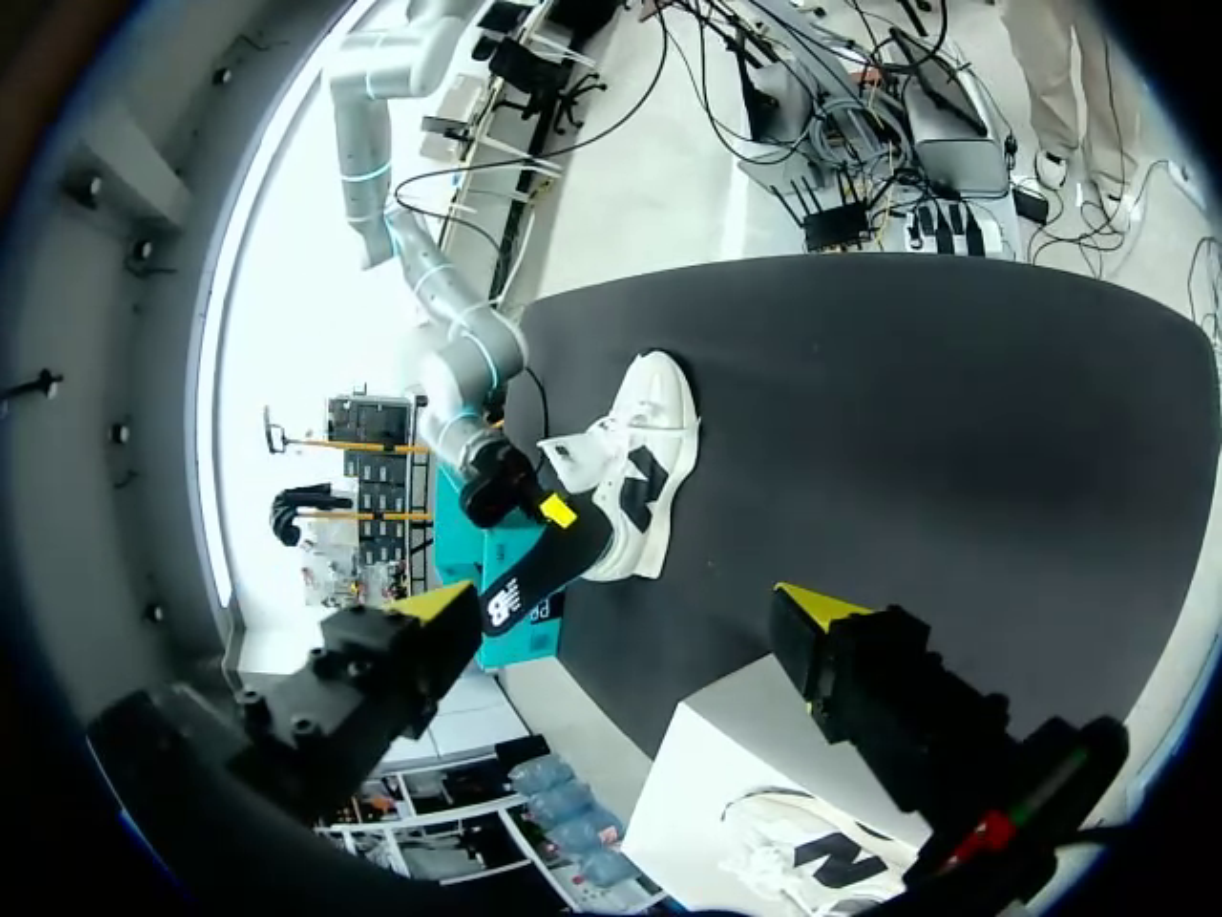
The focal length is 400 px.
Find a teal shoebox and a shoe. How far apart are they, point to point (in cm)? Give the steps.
Teal shoebox: at (468, 553), depth ~ 97.1 cm
Shoe: at (634, 453), depth ~ 44.7 cm
Gap in the image plane ~ 50.2 cm
Depth gap = 97.1 - 44.7 = 52.4 cm
Total distance = sqrt(gap in the image plane**2 + depth gap**2) = sqrt(50.2**2 + 52.4**2) = 72.6 cm
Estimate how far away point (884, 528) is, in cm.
28.4
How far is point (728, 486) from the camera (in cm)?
42.4
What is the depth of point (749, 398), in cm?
40.6
